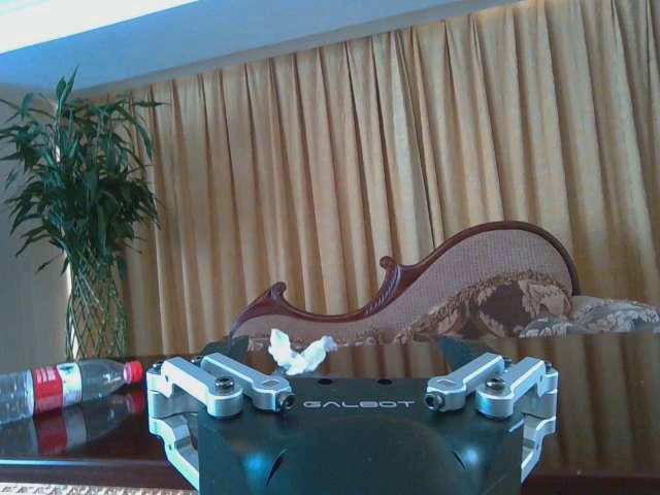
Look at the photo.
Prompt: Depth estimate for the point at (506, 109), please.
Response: ~7.8 feet

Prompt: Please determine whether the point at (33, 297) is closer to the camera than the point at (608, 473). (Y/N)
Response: N

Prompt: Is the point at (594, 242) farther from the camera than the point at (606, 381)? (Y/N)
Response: Y

